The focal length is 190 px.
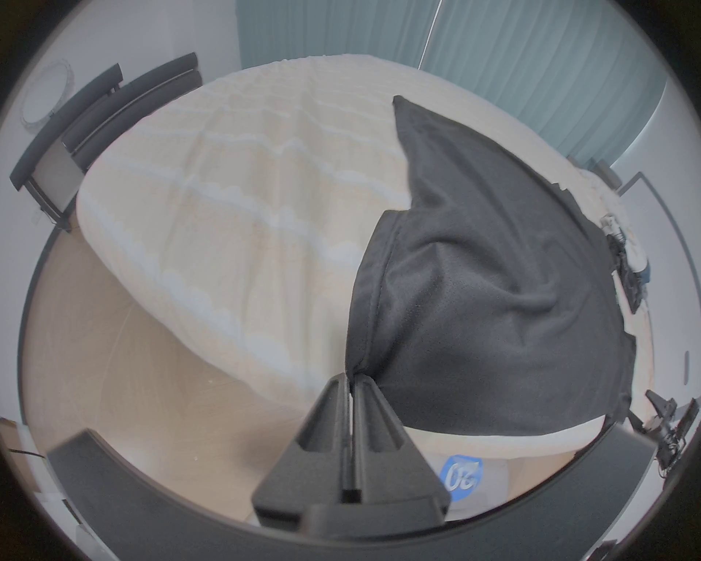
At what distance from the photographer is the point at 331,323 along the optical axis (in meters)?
0.104

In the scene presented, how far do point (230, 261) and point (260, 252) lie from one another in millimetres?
20

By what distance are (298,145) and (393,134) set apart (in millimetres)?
124

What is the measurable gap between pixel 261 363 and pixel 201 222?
4.27 inches

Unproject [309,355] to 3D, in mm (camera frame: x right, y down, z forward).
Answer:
(-21, 40, 95)

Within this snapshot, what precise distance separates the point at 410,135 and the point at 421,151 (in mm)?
41

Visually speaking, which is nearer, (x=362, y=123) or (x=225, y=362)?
(x=225, y=362)

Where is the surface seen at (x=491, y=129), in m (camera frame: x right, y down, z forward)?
(0.348, -0.372, 0.319)

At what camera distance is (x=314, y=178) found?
144 millimetres

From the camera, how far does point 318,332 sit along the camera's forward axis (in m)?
0.100

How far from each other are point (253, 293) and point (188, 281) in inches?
1.98

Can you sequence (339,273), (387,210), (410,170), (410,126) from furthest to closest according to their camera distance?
(410,126) > (410,170) > (387,210) > (339,273)

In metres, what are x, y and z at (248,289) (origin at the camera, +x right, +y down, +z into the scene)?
(-0.059, 0.005, 0.103)

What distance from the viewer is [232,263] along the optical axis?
0.107 meters

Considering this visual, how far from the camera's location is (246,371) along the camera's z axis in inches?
3.95

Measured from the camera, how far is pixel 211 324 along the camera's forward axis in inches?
3.86

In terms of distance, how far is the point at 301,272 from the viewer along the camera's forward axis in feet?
0.365

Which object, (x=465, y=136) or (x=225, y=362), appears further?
(x=465, y=136)

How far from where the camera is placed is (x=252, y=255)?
4.36 inches

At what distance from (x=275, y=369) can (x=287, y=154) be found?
177 millimetres

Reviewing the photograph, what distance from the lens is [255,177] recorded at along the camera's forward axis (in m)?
0.136

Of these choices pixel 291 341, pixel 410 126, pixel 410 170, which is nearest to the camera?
pixel 291 341

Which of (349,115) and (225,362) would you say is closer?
(225,362)
